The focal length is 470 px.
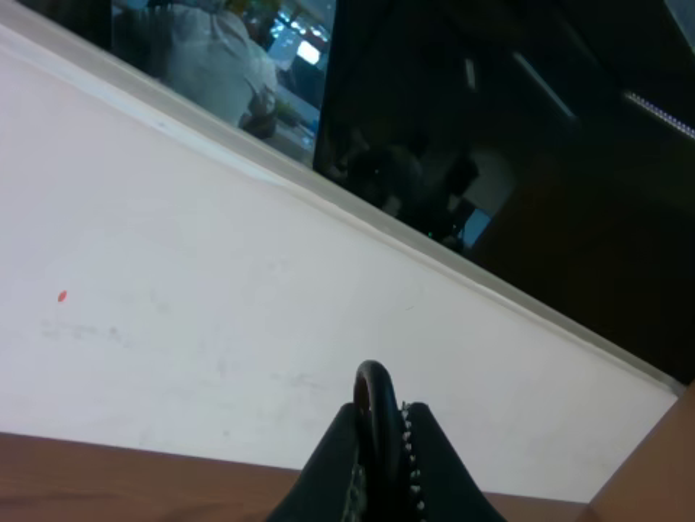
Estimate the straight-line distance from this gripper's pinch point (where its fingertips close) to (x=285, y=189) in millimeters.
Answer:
418

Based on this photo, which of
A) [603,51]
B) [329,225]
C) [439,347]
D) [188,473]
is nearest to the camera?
[329,225]

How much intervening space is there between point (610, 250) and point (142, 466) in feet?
2.837

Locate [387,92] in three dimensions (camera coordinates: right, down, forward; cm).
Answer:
(5.7, -23.7, 65.7)

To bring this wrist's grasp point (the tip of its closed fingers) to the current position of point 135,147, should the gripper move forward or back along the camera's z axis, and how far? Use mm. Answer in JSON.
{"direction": "forward", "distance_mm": 331}

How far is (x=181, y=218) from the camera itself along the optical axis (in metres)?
0.468

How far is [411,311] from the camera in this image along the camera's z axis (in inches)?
24.63

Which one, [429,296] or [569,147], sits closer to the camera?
[429,296]

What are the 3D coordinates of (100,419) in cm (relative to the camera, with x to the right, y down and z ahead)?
(-26.7, 17.3, 53.1)

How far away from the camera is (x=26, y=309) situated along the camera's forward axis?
454 mm

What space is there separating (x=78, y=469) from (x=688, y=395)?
1225mm

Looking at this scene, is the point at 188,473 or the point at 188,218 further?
the point at 188,473

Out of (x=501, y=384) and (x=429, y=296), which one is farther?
(x=501, y=384)

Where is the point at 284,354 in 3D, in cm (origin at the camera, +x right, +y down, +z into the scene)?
(-7.5, 11.4, 58.1)

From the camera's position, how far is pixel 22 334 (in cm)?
46.3

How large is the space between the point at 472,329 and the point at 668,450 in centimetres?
76.5

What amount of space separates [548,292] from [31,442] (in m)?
0.817

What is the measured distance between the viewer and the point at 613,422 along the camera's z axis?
993 millimetres

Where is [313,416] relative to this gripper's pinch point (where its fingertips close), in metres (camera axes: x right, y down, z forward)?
(-0.052, 0.178, 0.549)

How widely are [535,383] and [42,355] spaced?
2.363 ft

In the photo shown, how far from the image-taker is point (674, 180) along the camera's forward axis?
866mm

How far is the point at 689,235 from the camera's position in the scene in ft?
3.091

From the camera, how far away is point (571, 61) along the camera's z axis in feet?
2.346

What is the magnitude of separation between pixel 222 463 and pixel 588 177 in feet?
2.444

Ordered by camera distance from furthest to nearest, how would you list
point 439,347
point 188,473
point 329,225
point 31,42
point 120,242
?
point 439,347
point 188,473
point 329,225
point 120,242
point 31,42

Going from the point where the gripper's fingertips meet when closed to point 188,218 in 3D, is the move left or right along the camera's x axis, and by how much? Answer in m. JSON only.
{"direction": "left", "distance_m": 0.159}

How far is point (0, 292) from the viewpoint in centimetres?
44.0
